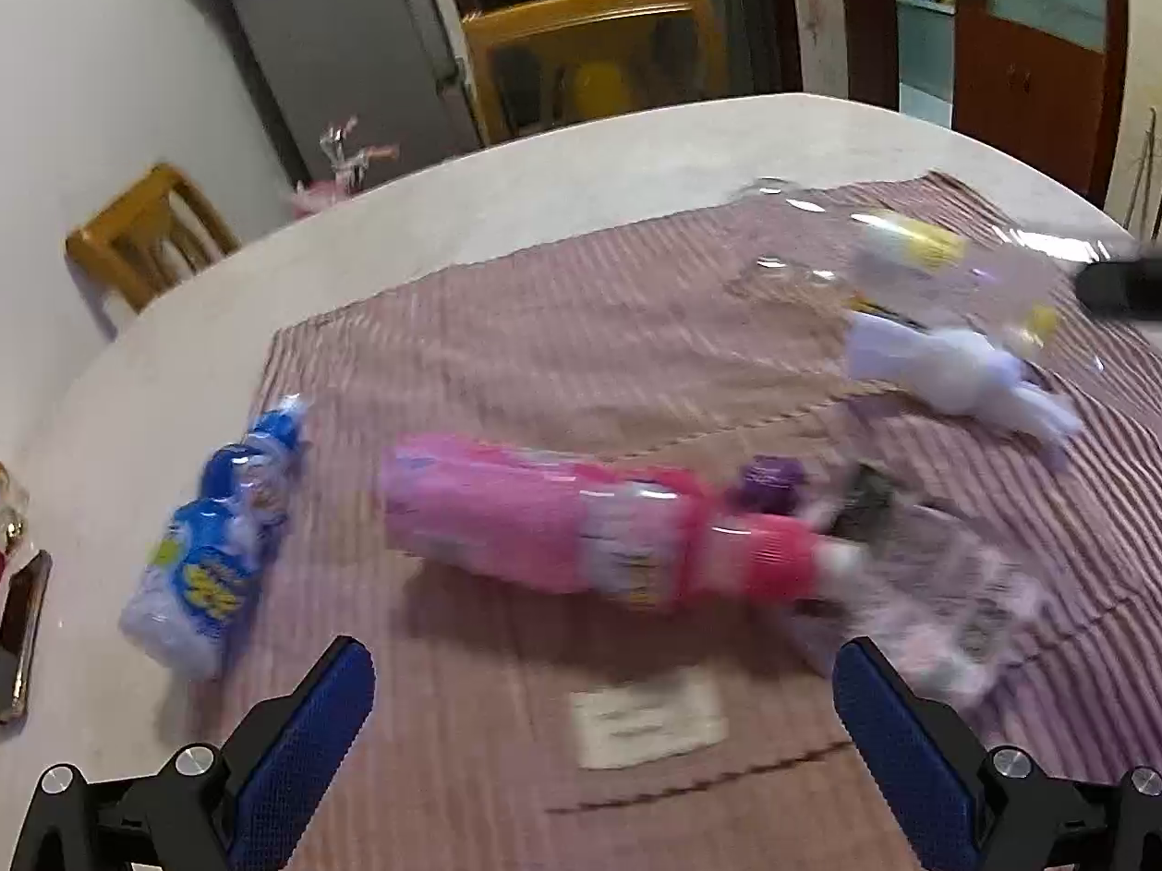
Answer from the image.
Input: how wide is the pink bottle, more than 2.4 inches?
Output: no
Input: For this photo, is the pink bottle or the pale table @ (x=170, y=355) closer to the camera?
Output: the pink bottle
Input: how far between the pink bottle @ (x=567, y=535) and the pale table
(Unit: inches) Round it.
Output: 23 inches
